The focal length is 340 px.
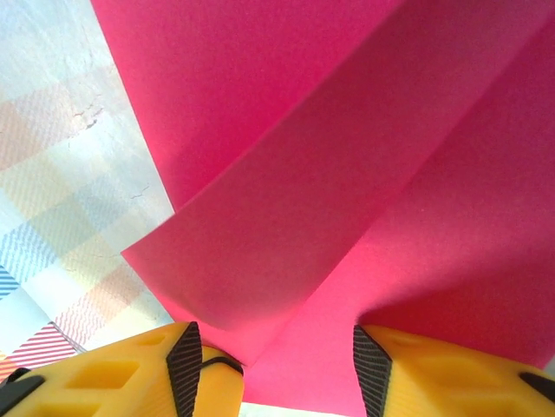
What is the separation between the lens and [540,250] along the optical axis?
0.169ft

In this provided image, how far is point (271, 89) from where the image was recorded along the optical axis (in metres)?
0.060

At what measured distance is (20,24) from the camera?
0.097 metres

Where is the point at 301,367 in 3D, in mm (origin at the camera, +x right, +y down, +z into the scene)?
(10, 55, 118)

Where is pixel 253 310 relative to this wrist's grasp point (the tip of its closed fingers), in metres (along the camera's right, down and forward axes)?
(-0.007, -0.008, 0.000)

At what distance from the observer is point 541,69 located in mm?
39

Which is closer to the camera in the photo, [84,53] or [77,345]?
[84,53]

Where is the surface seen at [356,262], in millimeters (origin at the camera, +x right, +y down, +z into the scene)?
(18, 12, 74)

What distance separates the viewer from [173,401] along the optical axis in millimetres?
73

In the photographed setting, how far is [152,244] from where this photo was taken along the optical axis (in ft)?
0.297

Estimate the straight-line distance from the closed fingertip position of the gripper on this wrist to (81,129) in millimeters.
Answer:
93

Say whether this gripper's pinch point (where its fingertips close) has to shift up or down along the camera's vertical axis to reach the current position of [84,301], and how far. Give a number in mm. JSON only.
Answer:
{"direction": "down", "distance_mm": 44}

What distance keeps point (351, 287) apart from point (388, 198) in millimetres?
28

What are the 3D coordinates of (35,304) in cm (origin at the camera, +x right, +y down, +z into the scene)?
(-41.0, 16.3, 58.2)

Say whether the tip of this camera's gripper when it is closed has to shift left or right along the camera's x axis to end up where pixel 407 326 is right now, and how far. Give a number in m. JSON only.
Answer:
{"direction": "right", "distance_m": 0.029}

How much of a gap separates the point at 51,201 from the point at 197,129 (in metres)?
0.145

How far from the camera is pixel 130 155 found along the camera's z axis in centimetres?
10.5

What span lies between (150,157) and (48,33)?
4.2 cm

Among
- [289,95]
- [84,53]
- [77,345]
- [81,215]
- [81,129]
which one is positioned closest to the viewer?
[289,95]

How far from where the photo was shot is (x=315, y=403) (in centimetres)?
13.0

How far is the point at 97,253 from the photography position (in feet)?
0.618

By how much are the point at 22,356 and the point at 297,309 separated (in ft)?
2.230

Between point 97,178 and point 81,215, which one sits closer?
point 97,178

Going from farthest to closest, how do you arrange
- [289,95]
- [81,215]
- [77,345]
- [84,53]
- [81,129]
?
1. [77,345]
2. [81,215]
3. [81,129]
4. [84,53]
5. [289,95]

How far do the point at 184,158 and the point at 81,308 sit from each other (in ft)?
1.041

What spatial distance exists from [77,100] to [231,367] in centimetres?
10.1

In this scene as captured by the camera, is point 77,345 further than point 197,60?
Yes
